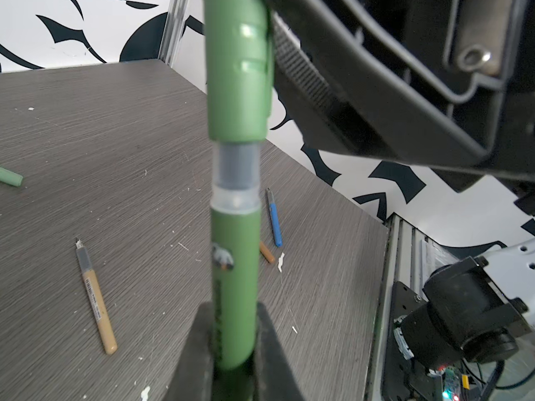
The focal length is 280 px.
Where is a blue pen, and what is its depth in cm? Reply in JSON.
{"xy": [274, 218], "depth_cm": 47.2}
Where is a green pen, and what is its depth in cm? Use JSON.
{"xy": [233, 268], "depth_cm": 6.1}
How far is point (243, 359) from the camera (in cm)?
6.8
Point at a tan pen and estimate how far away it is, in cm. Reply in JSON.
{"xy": [97, 298], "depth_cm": 28.2}
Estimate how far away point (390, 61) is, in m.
0.065
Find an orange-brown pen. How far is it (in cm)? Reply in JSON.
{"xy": [266, 251], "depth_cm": 41.4}
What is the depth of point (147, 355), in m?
0.272
